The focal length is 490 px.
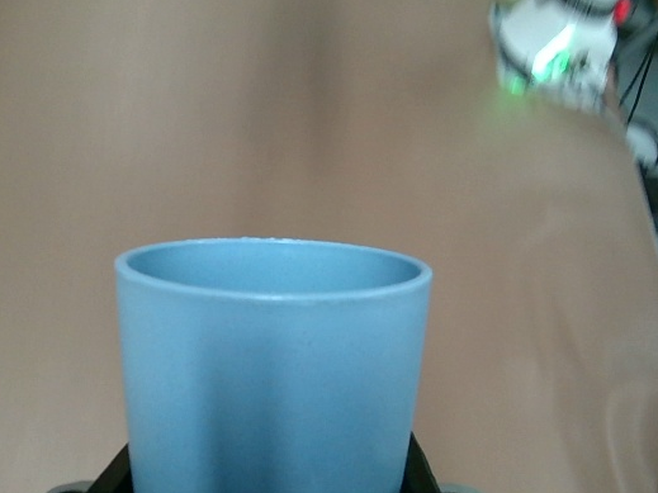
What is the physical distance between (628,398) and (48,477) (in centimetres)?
72.2

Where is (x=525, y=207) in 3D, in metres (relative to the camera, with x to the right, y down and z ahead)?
(0.306, -0.061, 0.781)

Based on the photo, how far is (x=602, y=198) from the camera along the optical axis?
2.782 ft

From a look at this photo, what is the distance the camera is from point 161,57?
67.5cm

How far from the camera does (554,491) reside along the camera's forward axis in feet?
1.96

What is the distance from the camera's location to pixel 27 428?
0.45 metres

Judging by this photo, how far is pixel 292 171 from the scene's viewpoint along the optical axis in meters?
0.67

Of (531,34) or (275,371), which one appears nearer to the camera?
(275,371)

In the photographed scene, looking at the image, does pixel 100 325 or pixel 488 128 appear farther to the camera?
pixel 488 128

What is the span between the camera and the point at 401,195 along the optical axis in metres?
0.71

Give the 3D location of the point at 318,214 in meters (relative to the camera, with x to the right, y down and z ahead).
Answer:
(-0.014, -0.041, 0.653)

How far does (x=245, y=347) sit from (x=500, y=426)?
1.978 feet

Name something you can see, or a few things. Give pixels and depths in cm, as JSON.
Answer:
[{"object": "cup", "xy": [271, 383], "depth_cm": 9.1}]

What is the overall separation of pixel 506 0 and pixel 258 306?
1105mm

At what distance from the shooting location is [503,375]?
641 mm

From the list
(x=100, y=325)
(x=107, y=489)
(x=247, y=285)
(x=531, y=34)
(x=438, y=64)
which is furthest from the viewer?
(x=531, y=34)

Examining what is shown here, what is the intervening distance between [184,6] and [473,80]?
490mm

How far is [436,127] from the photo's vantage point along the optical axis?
2.598 feet
